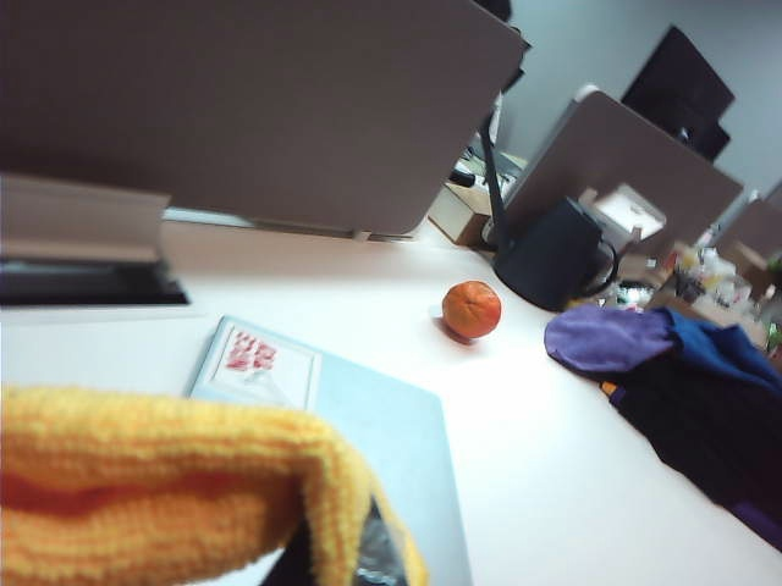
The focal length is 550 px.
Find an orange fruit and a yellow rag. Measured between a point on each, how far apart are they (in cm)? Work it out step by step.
Orange fruit: pixel (473, 309), depth ≈ 71.4 cm
Yellow rag: pixel (160, 490), depth ≈ 8.9 cm
Difference across the image ≈ 13.2 cm
Depth difference = 71.4 − 8.9 = 62.5 cm
Total distance = √(difference across the image² + depth difference²) = √(13.2² + 62.5²) = 63.9 cm
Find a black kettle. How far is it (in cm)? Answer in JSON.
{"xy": [556, 256], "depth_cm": 97.8}
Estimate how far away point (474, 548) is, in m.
0.455
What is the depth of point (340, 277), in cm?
71.8
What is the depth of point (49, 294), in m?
0.449
